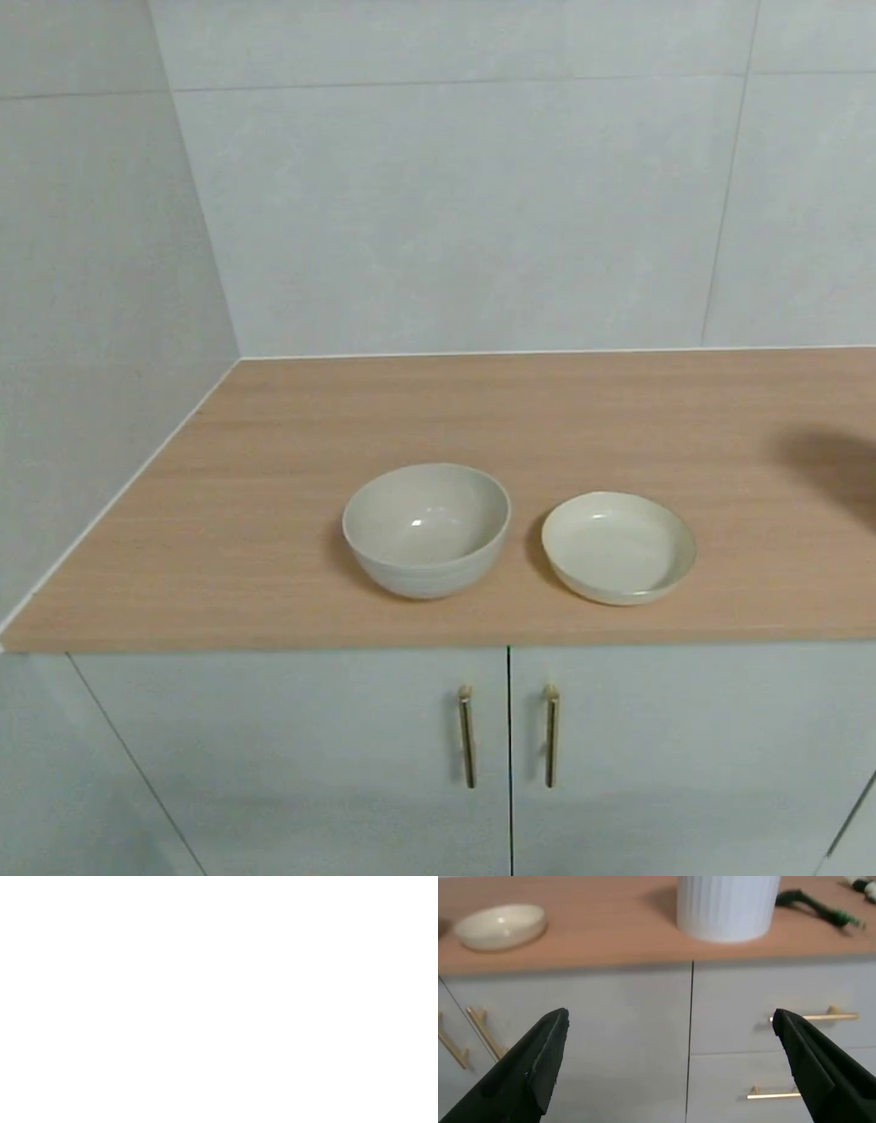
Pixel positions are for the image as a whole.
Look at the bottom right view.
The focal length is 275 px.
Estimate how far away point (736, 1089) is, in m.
0.60
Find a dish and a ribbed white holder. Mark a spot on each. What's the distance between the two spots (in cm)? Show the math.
Dish: pixel (501, 926), depth ≈ 44.9 cm
Ribbed white holder: pixel (727, 903), depth ≈ 34.4 cm
Offset across the image ≈ 34.4 cm
Depth offset = 44.9 − 34.4 = 10.5 cm
Total distance = √(offset across the image² + depth offset²) = √(34.4² + 10.5²) = 36.0 cm
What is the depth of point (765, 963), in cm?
39.3
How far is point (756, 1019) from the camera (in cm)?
46.6
